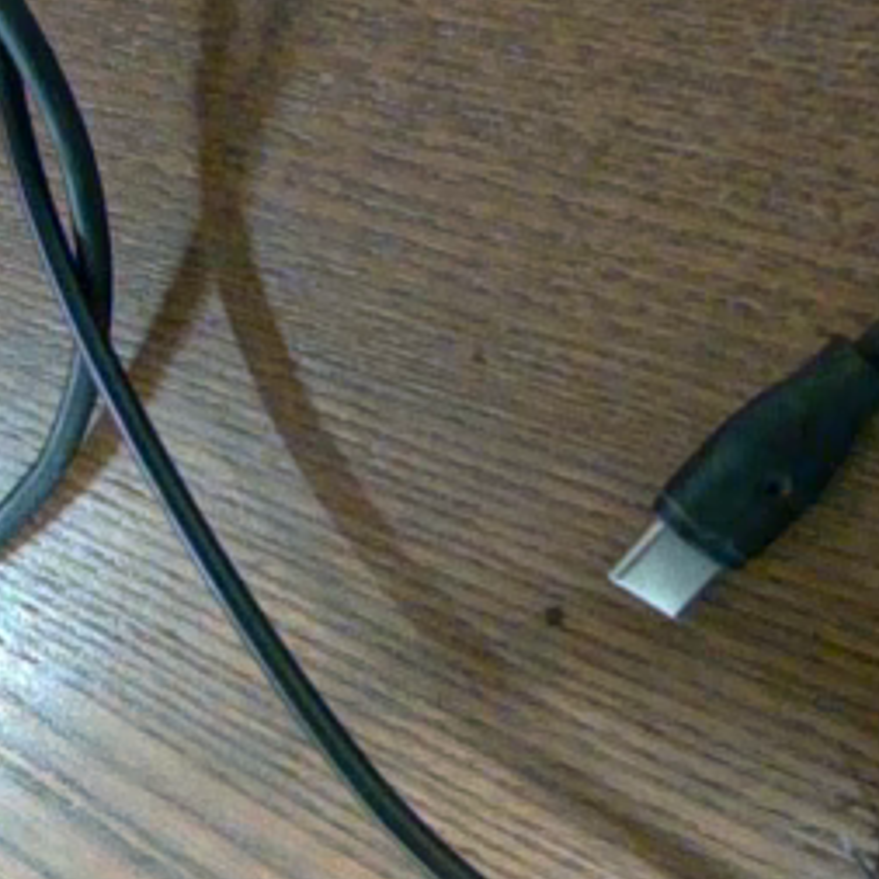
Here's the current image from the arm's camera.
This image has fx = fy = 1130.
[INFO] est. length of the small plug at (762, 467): 2.8 centimeters
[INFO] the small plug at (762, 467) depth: 9.4 centimeters
